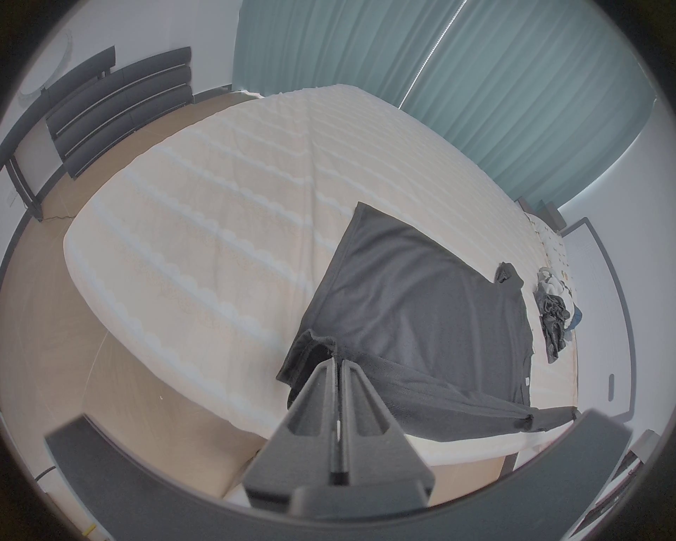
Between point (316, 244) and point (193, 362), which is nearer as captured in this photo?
point (193, 362)

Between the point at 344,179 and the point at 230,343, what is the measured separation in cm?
33.0

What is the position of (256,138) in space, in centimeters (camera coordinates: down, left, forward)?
(-28.4, 17.2, 32.0)

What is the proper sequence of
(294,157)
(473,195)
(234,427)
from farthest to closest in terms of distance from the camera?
(473,195), (294,157), (234,427)

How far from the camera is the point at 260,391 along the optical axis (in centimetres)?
15.1

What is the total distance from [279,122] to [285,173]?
22.4cm

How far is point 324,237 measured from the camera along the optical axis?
0.261m

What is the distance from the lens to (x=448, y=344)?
0.800 feet

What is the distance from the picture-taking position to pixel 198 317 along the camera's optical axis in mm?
159

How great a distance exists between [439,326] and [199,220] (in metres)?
0.381

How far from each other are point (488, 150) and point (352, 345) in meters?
1.791

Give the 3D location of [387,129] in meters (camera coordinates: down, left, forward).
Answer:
(-0.534, -0.194, 0.569)

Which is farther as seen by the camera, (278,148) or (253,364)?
(278,148)

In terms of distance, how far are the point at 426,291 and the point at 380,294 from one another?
0.090 metres

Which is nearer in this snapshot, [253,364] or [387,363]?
[253,364]

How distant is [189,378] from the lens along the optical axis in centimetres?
13.2

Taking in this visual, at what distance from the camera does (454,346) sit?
246mm

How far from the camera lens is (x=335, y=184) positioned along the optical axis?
0.319m

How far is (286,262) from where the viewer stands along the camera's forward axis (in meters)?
0.224

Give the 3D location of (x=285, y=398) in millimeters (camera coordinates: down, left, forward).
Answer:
(128, 51, 155)

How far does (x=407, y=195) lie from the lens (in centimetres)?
38.5

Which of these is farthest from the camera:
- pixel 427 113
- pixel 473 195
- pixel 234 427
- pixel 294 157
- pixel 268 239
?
pixel 427 113

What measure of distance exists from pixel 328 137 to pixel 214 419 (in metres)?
0.559
